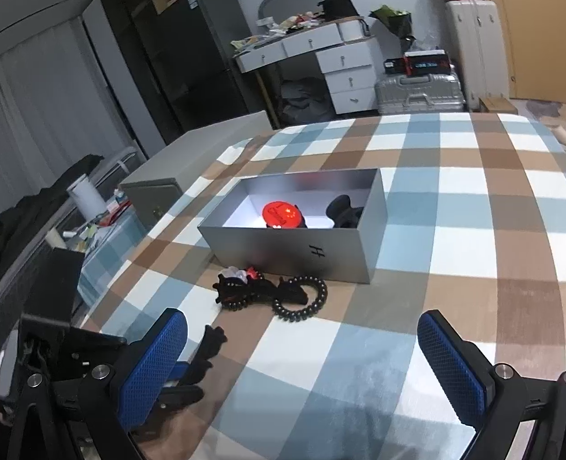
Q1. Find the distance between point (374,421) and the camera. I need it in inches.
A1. 5.7 inches from the camera.

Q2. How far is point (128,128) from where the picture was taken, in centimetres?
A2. The camera is 278.9 centimetres from point (128,128).

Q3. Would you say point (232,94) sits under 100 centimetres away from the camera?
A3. Nope.

